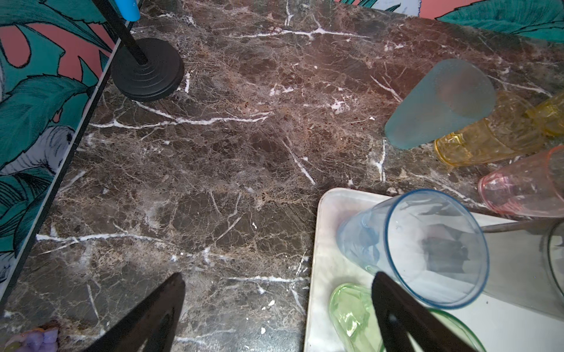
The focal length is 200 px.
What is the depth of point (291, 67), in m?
0.366
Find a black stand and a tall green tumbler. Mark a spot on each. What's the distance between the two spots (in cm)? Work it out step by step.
Black stand: at (147, 65), depth ≈ 32.3 cm
Tall green tumbler: at (451, 99), depth ≈ 22.8 cm
Difference in the image plane ≈ 42.1 cm
Depth difference = 32.3 - 22.8 = 9.5 cm
Total distance = sqrt(difference in the image plane^2 + depth difference^2) = sqrt(42.1^2 + 9.5^2) = 43.2 cm
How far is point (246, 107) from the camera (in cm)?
33.8
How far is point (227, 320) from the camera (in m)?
0.251
